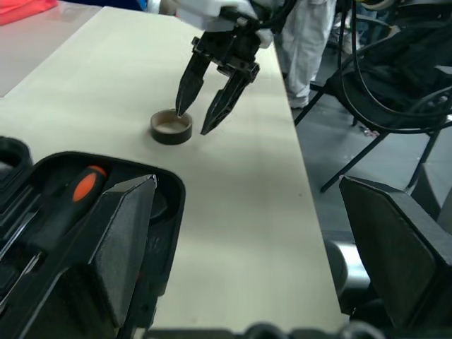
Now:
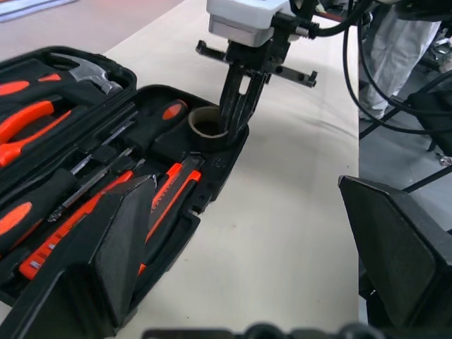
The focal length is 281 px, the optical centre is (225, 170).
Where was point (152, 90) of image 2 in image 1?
[54, 160]
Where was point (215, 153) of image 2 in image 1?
[151, 228]
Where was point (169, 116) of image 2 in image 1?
[82, 195]
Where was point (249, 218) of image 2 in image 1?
[211, 300]
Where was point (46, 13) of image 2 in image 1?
out of view
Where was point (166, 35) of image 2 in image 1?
[62, 78]
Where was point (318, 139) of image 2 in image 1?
[262, 168]
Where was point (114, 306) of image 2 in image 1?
on the gripper
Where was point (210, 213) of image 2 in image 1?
[162, 311]
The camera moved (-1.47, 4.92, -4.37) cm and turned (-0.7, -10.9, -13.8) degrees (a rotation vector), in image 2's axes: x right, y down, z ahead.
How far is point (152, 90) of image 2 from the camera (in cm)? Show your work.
Match in image 1: (54, 160)
Lens distortion: small
With the camera's turn undone = (54, 160) rotated by (0.7, 10.9, 13.8) degrees = (127, 127)
Shift in y = 127 - 90 = 37 px
Pixels from centre = 127 - 170 = -43 px
Depth = (focal length * move down - pixels from centre * move ahead) / shift = (281 * 4.92 - (-43) * (-4.37)) / 37 = (1382.52 - 187.91) / 37 = 1194.61 / 37 = 32.3 cm
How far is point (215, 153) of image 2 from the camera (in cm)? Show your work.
Match in image 1: (151, 228)
Lens distortion: small
With the camera's turn undone = (151, 228) rotated by (0.7, 10.9, 13.8) degrees = (195, 210)
Shift in y = 210 - 153 = 57 px
Pixels from centre = 210 - 170 = 40 px
Depth = (focal length * move down - pixels from centre * move ahead) / shift = (281 * 4.92 - 40 * (-4.37)) / 57 = (1382.52 - (-174.8)) / 57 = 1557.32 / 57 = 27.3 cm
